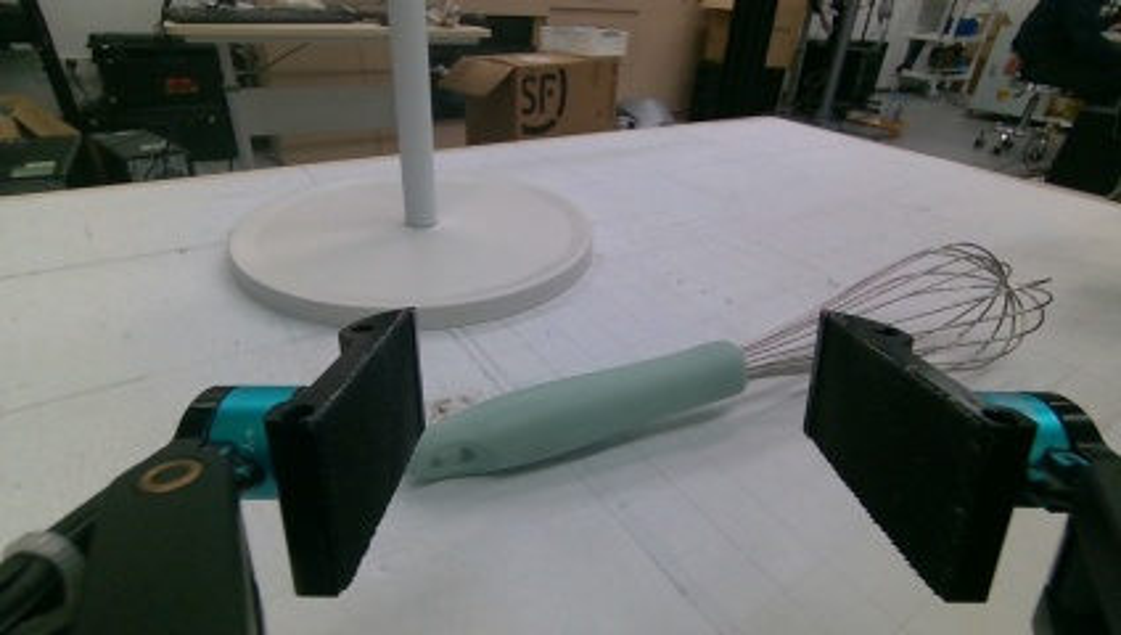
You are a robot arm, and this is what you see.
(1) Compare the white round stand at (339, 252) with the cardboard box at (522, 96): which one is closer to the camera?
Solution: the white round stand
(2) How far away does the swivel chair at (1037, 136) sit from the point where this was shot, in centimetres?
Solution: 317.9 cm
